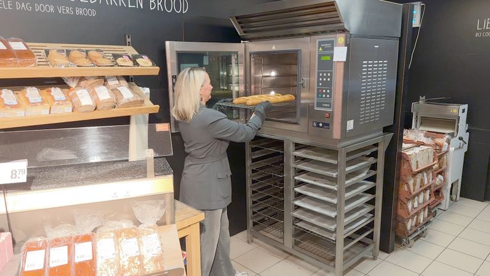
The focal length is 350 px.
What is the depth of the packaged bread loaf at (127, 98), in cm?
194.7
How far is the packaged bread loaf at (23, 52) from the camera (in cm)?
170.1
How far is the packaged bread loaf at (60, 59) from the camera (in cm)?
184.2
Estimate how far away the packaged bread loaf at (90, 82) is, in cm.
194.3
